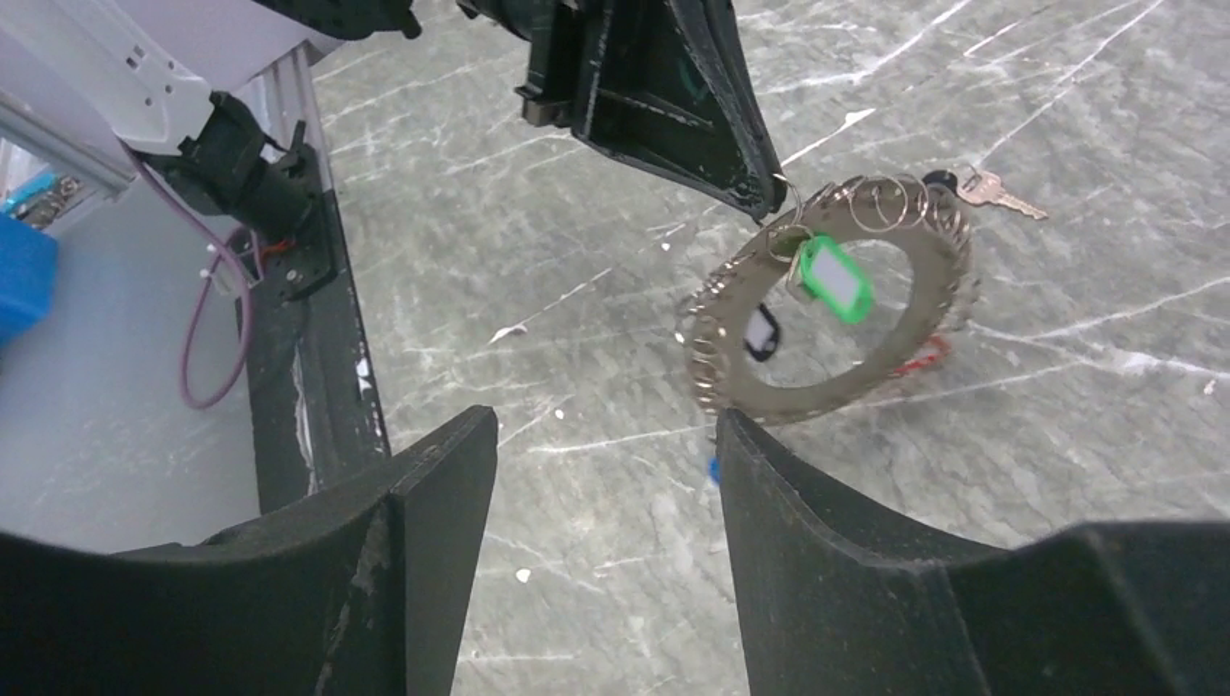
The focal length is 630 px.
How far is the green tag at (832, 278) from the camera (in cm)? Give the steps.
Actual size ≈ 3.4 cm
Endpoints: (802, 248), (868, 313)
Apparent size = sqrt((868 - 802)^2 + (313 - 248)^2) = 93 px
Depth = focal length * actual size / apparent size = 630 * 3.4 / 93 = 23.0 cm
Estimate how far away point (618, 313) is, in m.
0.451
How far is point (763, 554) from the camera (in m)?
0.098
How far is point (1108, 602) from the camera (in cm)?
3.2
